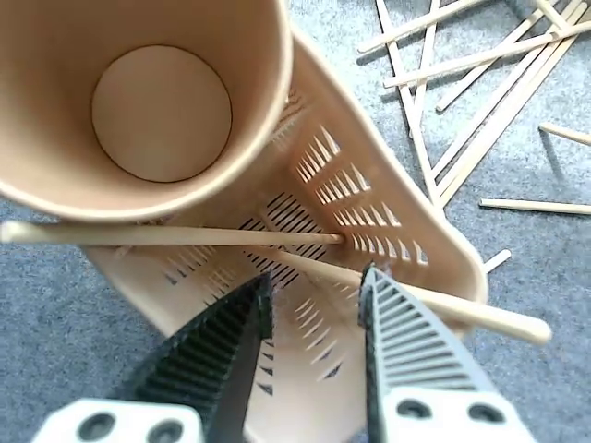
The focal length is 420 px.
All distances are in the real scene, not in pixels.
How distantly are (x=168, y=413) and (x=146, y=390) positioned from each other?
12mm

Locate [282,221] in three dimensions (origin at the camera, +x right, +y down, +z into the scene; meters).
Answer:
(-0.008, 0.000, 0.257)

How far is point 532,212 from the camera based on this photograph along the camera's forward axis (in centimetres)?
26.4

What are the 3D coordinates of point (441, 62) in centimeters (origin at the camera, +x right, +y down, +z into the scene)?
(9.4, -10.2, 27.0)

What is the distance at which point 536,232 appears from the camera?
0.263m

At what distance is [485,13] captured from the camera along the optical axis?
0.272 meters

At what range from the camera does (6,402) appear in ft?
0.839

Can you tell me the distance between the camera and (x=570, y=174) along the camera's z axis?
266 mm

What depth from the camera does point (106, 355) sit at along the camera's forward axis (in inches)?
10.15

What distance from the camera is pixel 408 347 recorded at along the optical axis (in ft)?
0.310

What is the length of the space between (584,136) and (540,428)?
18.6 cm

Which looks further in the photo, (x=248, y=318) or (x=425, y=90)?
(x=425, y=90)

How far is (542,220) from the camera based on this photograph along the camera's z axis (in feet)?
0.865

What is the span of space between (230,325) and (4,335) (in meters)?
0.227

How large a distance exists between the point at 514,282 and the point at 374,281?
0.595ft

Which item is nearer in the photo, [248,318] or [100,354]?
[248,318]

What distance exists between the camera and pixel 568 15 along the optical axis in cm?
27.1

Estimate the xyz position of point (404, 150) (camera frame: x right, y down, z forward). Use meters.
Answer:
(0.070, -0.045, 0.267)

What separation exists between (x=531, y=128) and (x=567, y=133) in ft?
0.077

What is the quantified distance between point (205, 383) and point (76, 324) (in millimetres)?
208
